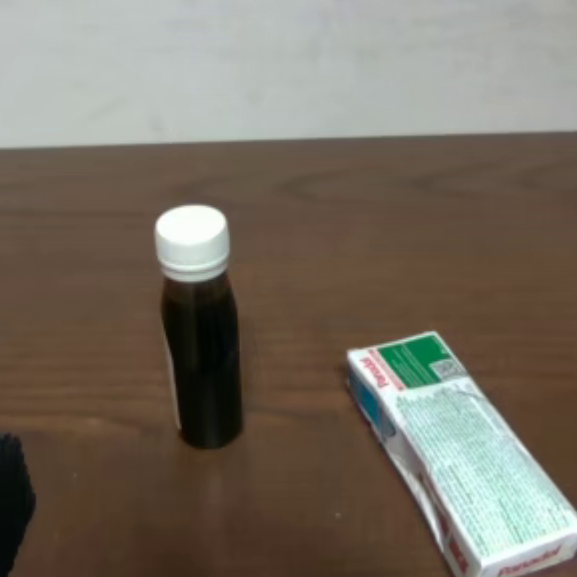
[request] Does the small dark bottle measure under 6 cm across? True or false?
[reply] true
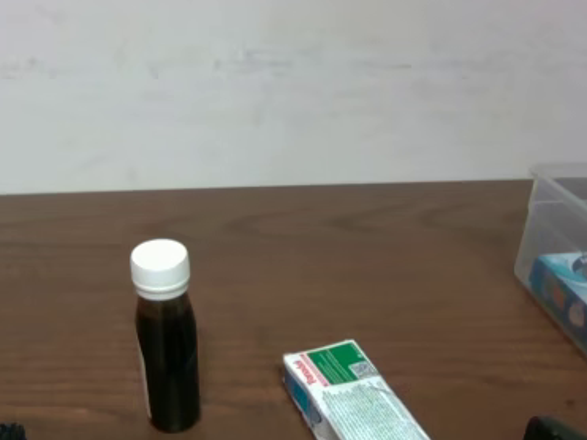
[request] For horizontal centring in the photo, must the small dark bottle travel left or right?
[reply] right
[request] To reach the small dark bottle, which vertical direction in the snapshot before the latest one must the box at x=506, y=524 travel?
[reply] up
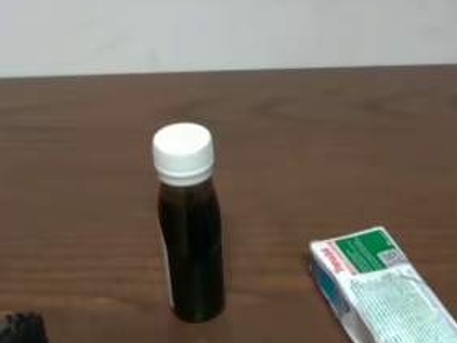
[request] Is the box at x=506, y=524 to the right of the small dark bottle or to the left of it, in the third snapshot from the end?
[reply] right
